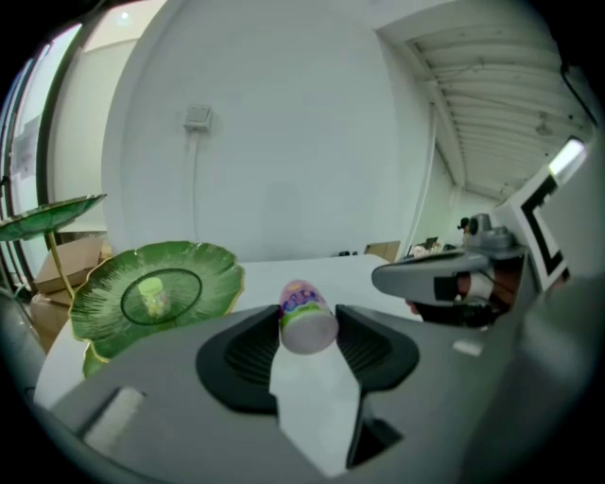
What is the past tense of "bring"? The past tense of "bring" is "brought".
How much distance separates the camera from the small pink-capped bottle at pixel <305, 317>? 0.079 meters
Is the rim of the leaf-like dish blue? No, it's gold.
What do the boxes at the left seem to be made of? Brown cardboard
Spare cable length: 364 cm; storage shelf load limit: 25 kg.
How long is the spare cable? The spare cable is 364 cm long.
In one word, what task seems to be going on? Sorting
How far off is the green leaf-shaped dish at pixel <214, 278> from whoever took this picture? 0.154 meters
